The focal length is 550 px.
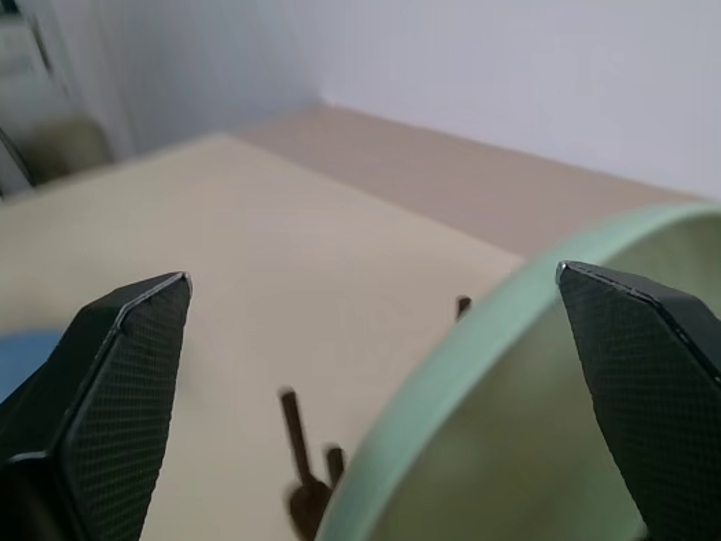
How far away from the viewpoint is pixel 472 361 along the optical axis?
10.0cm

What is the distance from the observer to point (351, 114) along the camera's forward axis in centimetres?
84.9

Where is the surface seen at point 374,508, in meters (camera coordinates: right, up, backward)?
(0.002, -0.042, -0.097)

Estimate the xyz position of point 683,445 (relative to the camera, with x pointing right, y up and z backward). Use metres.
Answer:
(0.041, -0.022, -0.071)

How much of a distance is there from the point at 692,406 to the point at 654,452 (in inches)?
0.43

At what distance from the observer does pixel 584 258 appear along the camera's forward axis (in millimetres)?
115

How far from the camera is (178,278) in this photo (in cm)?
9.2

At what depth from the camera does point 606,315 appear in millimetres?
89

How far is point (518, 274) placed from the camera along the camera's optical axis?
0.112 meters

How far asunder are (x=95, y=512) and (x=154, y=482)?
0.018 m

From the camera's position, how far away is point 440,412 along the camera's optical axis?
9.6 centimetres

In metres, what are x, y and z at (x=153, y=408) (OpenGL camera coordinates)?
(-0.031, -0.021, -0.079)

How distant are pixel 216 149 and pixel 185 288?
74.6 cm

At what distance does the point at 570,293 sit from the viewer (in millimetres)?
99

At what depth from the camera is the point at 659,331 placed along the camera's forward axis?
0.246 ft

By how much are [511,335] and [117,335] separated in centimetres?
6.8
